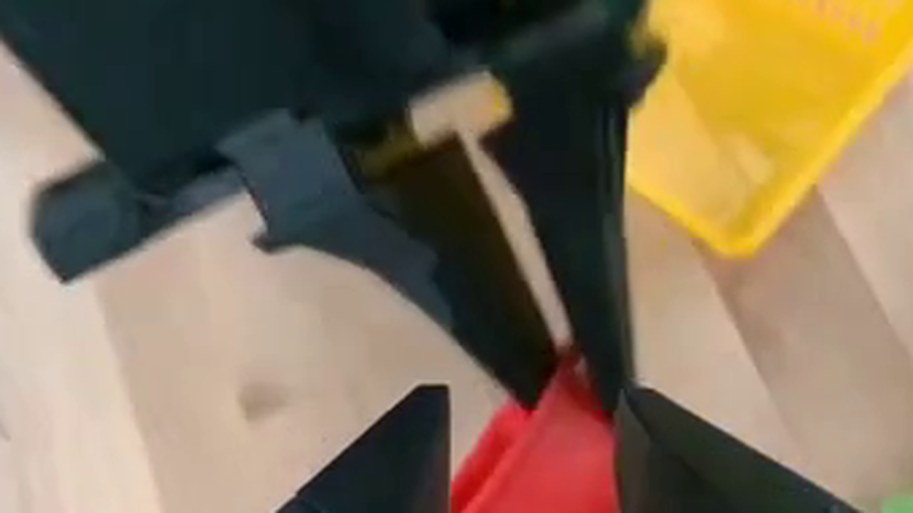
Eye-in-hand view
Am I to the right of the basket at (x=803, y=22), meaning I should slide left? Return a boolean.
false
Checking: how far is the basket at (x=803, y=22) from my camera right now, in metres? Leave out the unit.
0.322
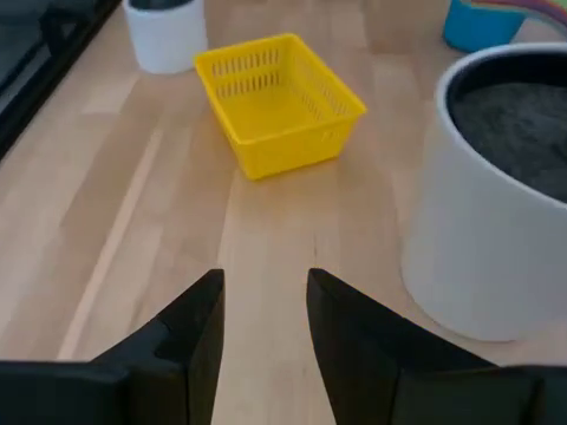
Am I to the right of the yellow basket at (x=287, y=108), meaning I should slide left? Return a boolean.
false
Checking: how far is the yellow basket at (x=287, y=108) from my camera right now, in metres? Leave out the unit.
0.415
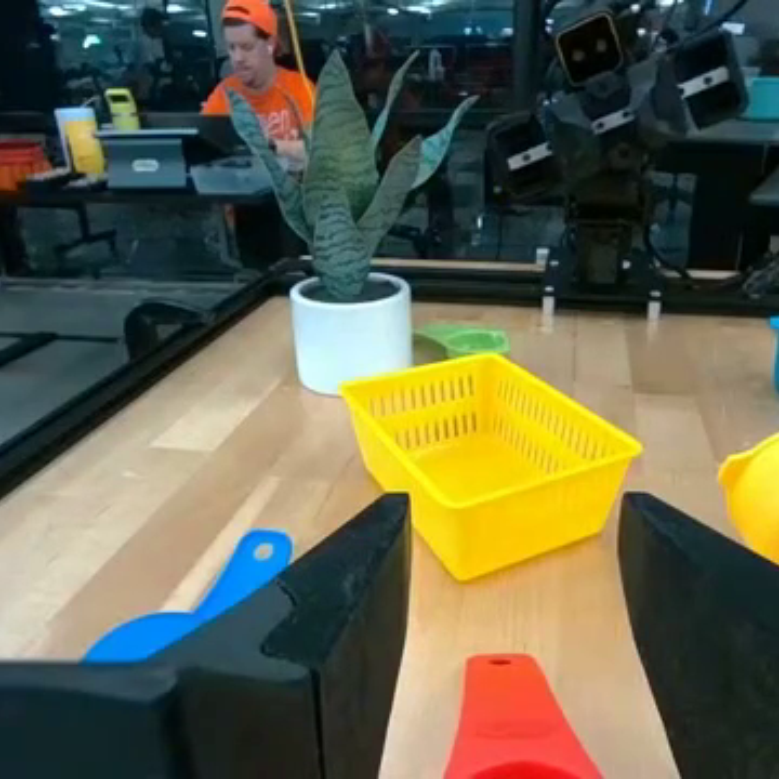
Checking: how far is the basket at (x=507, y=461) from my camera right now, in metres? Leave out the unit.
0.450
